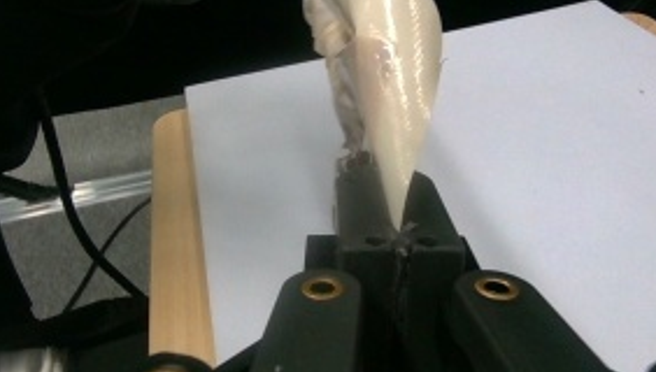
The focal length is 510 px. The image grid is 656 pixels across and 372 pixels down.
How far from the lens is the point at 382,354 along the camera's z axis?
8.5 cm

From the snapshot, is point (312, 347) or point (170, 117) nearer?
point (312, 347)

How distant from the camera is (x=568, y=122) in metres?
0.45

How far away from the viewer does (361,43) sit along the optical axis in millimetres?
118

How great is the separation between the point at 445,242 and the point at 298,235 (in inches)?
12.08

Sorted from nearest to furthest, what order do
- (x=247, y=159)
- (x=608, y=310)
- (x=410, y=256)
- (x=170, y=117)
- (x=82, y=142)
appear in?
(x=410, y=256), (x=608, y=310), (x=247, y=159), (x=170, y=117), (x=82, y=142)

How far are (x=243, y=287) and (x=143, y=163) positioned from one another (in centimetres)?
128.9

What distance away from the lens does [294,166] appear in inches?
17.50

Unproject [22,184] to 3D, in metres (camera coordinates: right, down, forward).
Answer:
(-0.828, -0.003, 1.364)

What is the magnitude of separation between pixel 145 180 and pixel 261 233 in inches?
46.81

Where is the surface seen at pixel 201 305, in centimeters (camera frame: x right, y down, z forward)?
(-8.9, 8.4, 35.4)

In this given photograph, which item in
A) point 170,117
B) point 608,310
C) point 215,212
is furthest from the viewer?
point 170,117

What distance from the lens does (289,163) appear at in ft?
1.47

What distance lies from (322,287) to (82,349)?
14.61 inches

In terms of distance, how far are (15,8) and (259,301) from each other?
23.1 centimetres

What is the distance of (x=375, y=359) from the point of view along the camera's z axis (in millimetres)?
85

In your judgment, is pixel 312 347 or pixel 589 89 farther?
pixel 589 89

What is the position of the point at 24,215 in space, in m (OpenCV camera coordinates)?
(-0.829, 0.080, 1.376)

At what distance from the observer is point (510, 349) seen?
0.201 feet

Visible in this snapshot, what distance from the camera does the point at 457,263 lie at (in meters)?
0.08

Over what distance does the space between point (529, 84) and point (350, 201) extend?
1.491ft

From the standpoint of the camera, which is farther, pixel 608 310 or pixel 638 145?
pixel 638 145

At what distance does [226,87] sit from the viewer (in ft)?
1.81
